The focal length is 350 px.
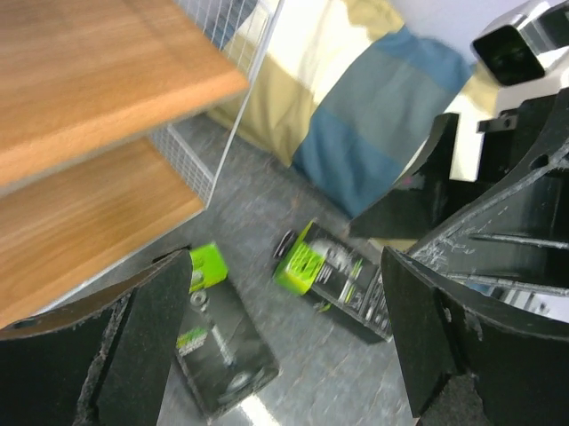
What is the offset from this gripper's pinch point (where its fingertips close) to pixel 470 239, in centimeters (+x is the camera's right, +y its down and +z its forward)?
(9.1, -0.6, 2.2)

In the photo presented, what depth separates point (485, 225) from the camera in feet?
0.56

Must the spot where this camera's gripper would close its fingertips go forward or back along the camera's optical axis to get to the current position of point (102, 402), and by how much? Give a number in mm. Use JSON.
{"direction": "back", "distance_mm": 70}

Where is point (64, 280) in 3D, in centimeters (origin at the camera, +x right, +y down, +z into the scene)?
(-26.3, 7.7, 40.3)

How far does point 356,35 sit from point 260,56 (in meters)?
0.31

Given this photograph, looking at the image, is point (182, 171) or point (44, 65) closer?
point (44, 65)

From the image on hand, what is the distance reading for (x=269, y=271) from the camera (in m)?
0.52

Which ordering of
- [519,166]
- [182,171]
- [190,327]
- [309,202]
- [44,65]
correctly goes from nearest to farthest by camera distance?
1. [519,166]
2. [44,65]
3. [190,327]
4. [182,171]
5. [309,202]

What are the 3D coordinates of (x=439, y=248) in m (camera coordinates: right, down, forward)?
(0.074, 0.017, 0.171)

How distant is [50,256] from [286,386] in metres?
0.33

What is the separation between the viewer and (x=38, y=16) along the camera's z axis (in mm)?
266

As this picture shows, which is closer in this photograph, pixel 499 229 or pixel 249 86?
pixel 499 229

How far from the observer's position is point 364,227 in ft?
0.85

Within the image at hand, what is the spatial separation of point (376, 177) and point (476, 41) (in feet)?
1.00

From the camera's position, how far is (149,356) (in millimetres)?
105

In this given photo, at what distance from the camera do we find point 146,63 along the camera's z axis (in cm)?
28.5

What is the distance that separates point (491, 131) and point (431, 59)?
36.4cm

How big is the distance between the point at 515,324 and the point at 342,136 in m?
0.48

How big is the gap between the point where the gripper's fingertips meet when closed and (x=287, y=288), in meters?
0.37

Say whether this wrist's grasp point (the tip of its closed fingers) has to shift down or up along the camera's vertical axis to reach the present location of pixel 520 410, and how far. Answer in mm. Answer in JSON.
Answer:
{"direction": "down", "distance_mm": 18}

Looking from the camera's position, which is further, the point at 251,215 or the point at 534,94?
the point at 251,215

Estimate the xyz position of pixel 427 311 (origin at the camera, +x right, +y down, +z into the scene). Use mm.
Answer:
(39, 28, 99)

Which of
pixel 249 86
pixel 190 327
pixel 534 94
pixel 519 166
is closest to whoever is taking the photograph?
pixel 519 166

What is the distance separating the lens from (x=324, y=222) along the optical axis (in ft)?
1.97

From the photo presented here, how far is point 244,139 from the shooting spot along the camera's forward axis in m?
0.61

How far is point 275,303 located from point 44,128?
14.10 inches

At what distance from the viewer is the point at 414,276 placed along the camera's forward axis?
0.361 feet
